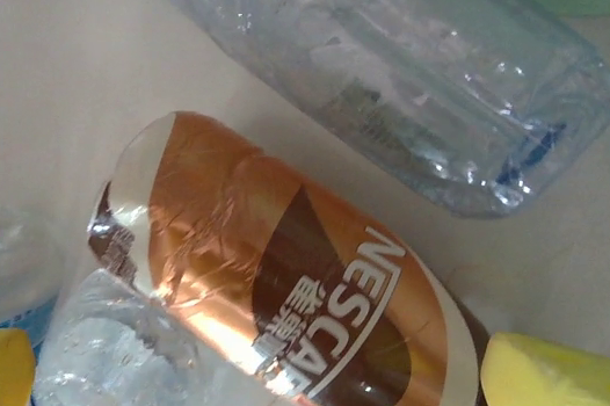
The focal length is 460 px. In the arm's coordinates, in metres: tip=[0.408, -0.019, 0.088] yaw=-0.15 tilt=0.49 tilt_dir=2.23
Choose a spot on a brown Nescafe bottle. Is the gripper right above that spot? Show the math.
Brown Nescafe bottle: pixel (293, 283)
Where the gripper would land: (281, 323)
Gap right in the image ~ 0.002 m
Gap up in the image ~ 0.010 m
Image right, in the arm's axes = (cos(yaw), sin(yaw)) = (cos(-0.15), sin(-0.15)) = (0.989, -0.149)
Image up, in the arm's axes = (-sin(yaw), cos(yaw)) = (0.149, 0.989)
Move = gap right * image right + gap up * image up = 0.002 * (0.989, -0.149) + 0.010 * (0.149, 0.989) = (0.003, 0.010) m
Target = tip + move = (0.408, -0.019) + (0.003, 0.010) = (0.411, -0.009) m
Length of the move = sqrt(0.003**2 + 0.010**2) = 0.010 m
Lined up (within 0.02 m)? 0.010 < 0.02, so yes
